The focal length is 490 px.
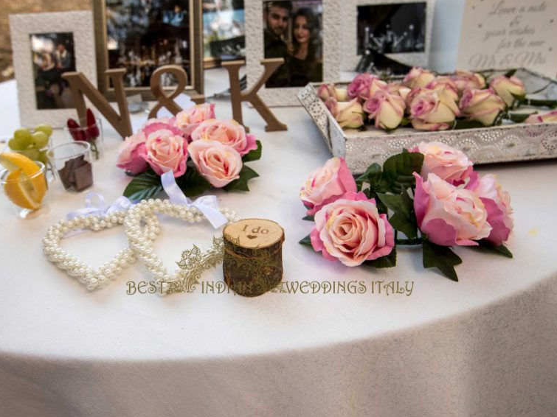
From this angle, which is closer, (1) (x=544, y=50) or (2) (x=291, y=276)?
(2) (x=291, y=276)

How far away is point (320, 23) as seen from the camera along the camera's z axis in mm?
1313

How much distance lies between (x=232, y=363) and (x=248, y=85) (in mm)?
946

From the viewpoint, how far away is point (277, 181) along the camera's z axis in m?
1.01

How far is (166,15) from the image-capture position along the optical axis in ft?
4.42

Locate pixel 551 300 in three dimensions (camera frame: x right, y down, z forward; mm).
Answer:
(376, 127, 695)

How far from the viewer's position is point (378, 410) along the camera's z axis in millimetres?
654

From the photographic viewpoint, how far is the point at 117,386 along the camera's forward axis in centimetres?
59

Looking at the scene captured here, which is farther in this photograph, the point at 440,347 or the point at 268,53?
the point at 268,53

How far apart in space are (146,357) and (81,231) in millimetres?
360

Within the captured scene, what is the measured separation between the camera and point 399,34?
153 cm

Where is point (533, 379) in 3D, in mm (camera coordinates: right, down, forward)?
(364, 245, 718)

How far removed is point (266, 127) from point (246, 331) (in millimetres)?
741

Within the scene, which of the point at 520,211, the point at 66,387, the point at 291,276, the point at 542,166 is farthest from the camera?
the point at 542,166

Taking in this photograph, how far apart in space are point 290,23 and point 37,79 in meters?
0.69

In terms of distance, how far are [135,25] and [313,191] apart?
882 mm

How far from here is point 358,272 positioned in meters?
0.73

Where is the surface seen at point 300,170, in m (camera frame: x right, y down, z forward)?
(0.05, -0.08, 1.06)

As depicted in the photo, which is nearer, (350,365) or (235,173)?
(350,365)

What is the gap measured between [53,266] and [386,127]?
2.40ft

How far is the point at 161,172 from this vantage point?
3.07 feet

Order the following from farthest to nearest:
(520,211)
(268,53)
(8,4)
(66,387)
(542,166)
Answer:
(8,4)
(268,53)
(542,166)
(520,211)
(66,387)

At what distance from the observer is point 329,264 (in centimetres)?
74
